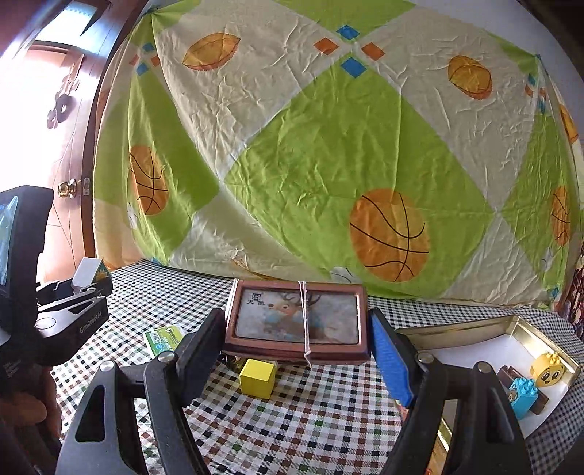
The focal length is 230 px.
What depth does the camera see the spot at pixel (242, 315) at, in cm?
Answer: 10.8 centimetres
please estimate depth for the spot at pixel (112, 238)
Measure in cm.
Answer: 48.0 centimetres
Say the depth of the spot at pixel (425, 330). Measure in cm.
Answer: 23.4 centimetres
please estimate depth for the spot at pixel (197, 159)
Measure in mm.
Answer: 404 millimetres
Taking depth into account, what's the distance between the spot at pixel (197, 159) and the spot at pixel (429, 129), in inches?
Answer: 17.8 inches
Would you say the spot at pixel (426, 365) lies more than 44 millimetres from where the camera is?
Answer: yes
